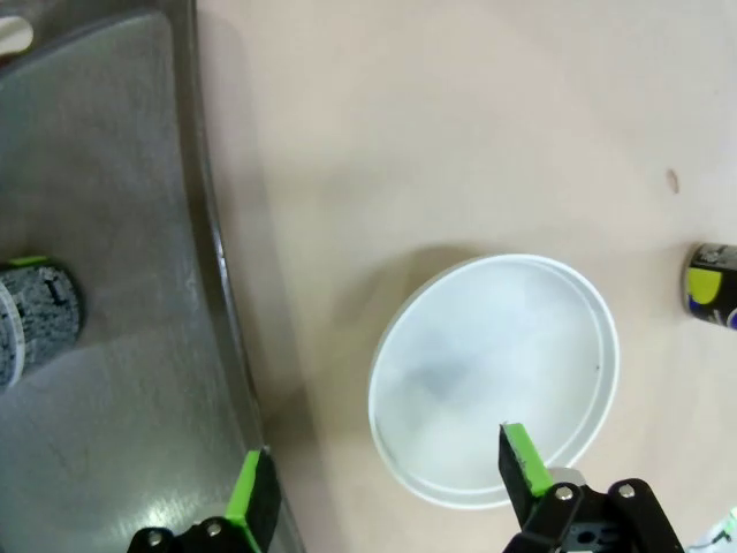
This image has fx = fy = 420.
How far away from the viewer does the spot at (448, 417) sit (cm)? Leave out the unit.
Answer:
19.9
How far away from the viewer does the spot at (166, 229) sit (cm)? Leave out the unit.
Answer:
16.2
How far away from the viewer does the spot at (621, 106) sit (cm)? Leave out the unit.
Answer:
20.8
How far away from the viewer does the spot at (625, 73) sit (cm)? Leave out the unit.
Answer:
20.6
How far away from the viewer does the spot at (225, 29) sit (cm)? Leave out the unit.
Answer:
15.4
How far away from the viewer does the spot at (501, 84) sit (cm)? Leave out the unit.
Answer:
18.8
